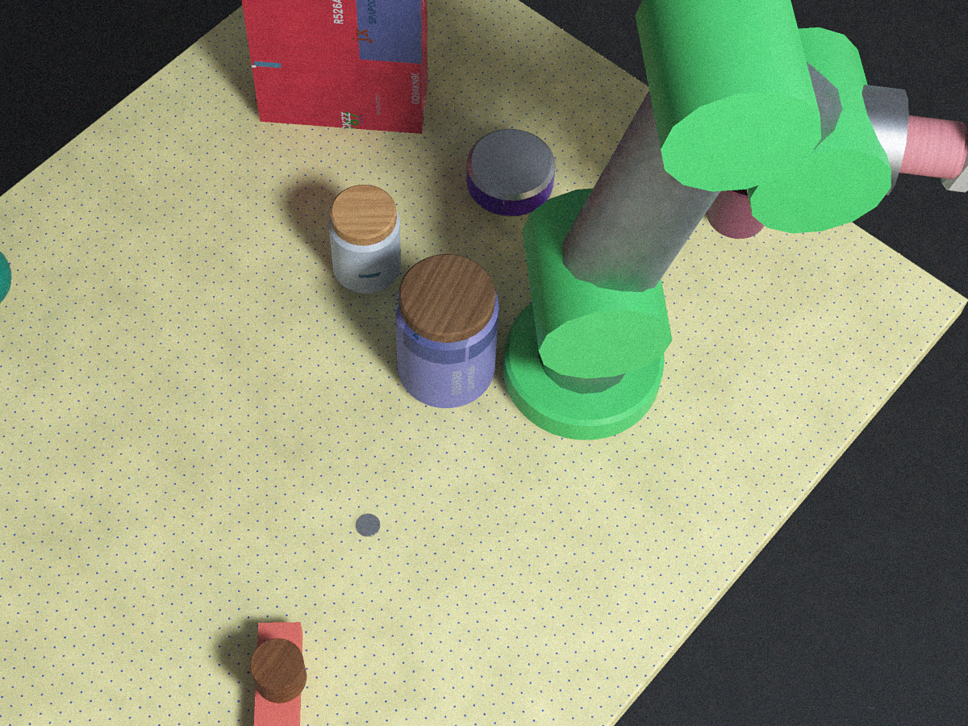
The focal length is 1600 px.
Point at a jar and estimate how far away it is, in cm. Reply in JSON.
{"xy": [446, 331], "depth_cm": 132.8}
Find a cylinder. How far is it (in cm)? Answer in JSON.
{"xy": [278, 670], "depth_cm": 125.0}
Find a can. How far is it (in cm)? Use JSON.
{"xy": [510, 172], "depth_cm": 152.7}
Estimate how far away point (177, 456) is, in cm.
140.8
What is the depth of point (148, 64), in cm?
242.5
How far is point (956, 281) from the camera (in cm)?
226.9
